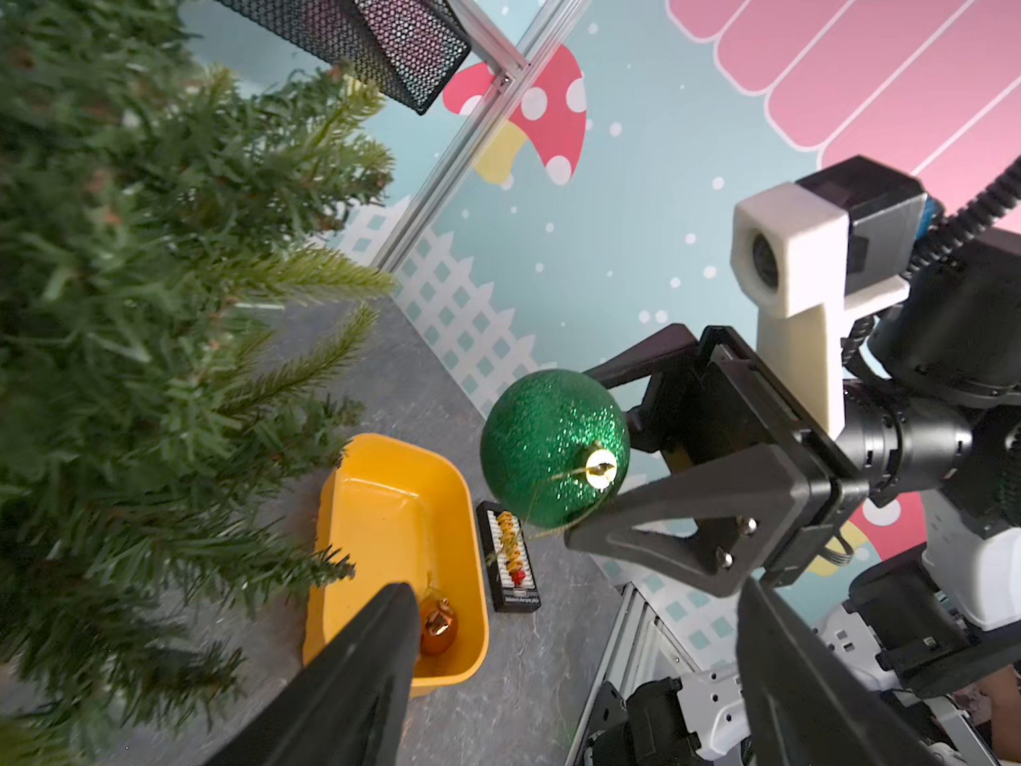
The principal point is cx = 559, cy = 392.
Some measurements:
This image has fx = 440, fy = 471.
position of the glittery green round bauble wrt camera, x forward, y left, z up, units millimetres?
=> (146, 3, -10)
